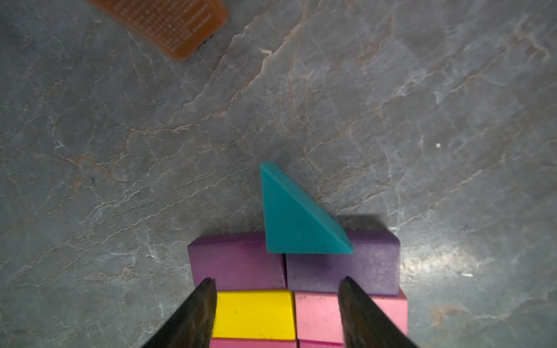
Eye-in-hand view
Operator: How far ahead along the tool axis is the teal triangle at x=296, y=222 from the TCP? Answer in a sentence.
Robot: In the gripper's forward direction, the gap from the tips to the teal triangle at x=296, y=222 measures 12 mm.
Operator: To point the jaws dead-on at the teal triangle at x=296, y=222, how much should they move horizontally and vertically in the gripper's own frame? Answer in a sentence.
Robot: For the TCP to aim directly at the teal triangle at x=296, y=222, the required in-plane correction is 10 mm to the right and 27 mm up.
